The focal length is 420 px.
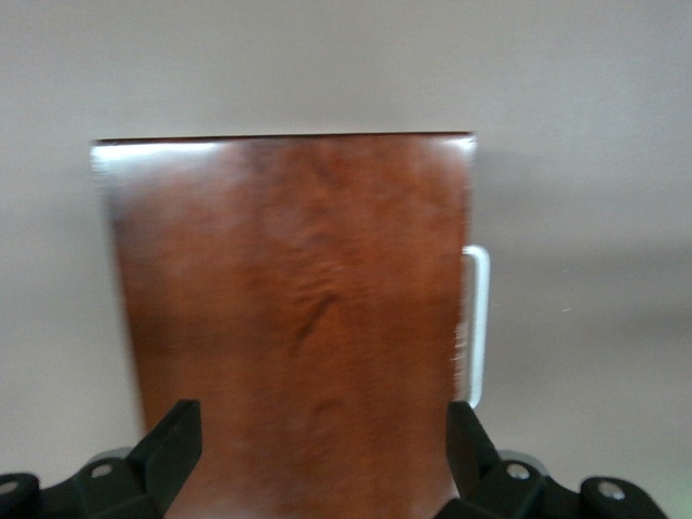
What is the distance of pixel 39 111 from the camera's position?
0.47 m

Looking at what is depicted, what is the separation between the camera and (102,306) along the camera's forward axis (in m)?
0.53

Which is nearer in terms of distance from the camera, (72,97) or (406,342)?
(406,342)

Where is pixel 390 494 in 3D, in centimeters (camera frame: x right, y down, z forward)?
(3.6, 19.8, 35.8)

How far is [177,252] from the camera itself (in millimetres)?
301

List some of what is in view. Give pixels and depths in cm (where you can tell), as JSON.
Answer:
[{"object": "handle", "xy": [477, 324]}, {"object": "box", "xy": [293, 313], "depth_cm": 31.4}]

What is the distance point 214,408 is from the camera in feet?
1.09

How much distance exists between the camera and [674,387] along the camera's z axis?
0.58 metres

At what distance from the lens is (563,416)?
0.59 metres

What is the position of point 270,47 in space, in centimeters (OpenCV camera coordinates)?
(-8.7, -24.1, 46.1)

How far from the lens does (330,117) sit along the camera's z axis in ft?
1.58

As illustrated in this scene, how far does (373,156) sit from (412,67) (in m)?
0.24

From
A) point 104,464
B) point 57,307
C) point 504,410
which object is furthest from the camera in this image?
point 504,410

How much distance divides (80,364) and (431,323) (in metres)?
0.48

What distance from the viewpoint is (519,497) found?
0.10 metres

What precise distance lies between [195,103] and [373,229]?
30.2cm

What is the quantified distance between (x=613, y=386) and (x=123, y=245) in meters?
0.62

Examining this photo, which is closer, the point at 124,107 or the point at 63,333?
the point at 124,107
